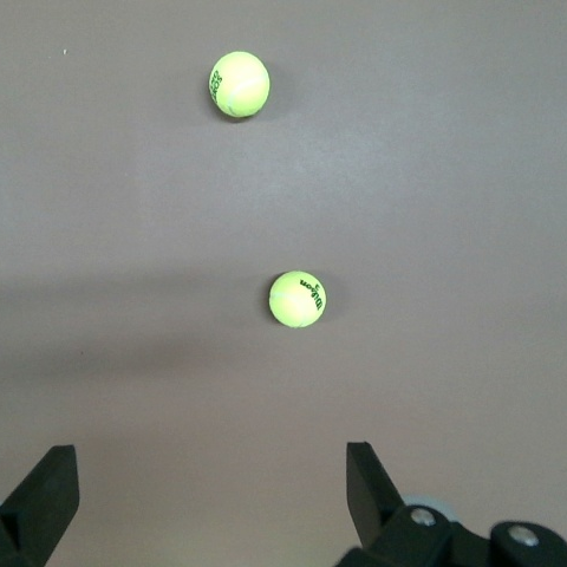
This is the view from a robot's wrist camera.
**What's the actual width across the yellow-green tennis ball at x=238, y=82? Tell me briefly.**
About 0.066m, judging by the image.

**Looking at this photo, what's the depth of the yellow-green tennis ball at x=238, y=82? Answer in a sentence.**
The yellow-green tennis ball at x=238, y=82 sits about 0.487m away.

